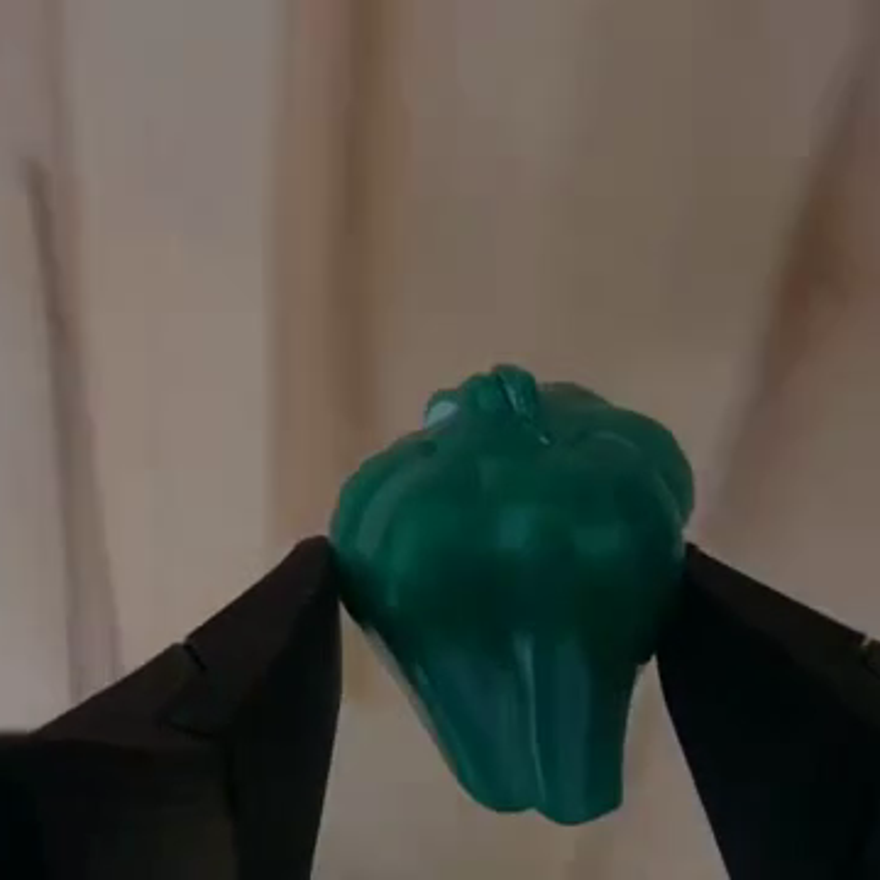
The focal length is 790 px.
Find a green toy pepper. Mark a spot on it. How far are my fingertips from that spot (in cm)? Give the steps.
Where the fingertips would meet: pixel (497, 586), depth: about 11.0 cm
Green toy pepper: pixel (507, 524), depth: about 8.7 cm
Ahead = object depth - fingertip depth = 8.7 - 11.0 = -2.3 cm
Right of the fingertips: about -0.1 cm
Down from the fingertips: about -1.1 cm
Distance = sqrt(ahead^2 + right^2 + down^2) = sqrt((-2.3)^2 + (-0.1)^2 + (-1.1)^2) = 2.6 cm
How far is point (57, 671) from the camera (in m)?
0.23
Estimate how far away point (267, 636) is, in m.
0.08
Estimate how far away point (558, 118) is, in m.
0.13
